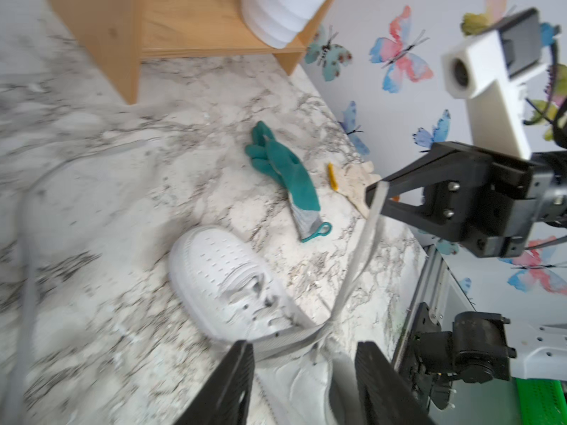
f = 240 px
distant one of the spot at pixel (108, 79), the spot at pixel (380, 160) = the spot at pixel (380, 160)
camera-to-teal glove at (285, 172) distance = 38.5 cm
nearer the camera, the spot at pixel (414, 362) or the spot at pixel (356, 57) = the spot at pixel (414, 362)
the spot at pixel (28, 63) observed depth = 28.8 cm
